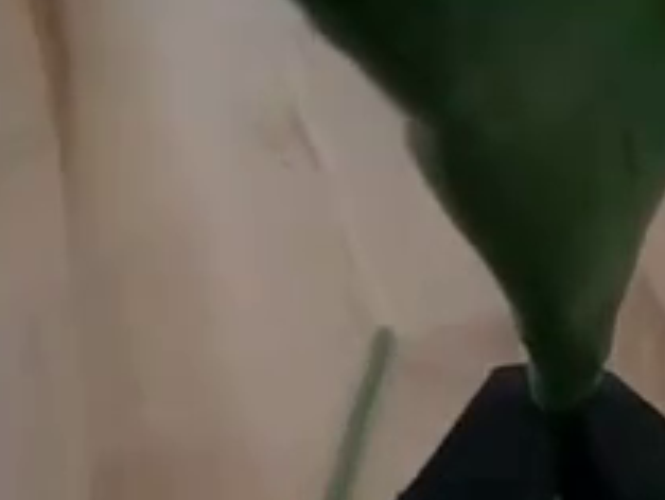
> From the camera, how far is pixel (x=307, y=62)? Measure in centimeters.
44.8 cm.
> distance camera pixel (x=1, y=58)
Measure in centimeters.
Estimated at 46.1 cm.
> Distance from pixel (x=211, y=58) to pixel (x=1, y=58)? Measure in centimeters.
Roughly 8.9 cm.
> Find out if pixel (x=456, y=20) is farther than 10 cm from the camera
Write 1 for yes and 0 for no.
0
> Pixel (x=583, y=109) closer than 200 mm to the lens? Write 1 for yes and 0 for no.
1
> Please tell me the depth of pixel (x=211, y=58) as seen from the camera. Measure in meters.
Roughly 0.454 m.
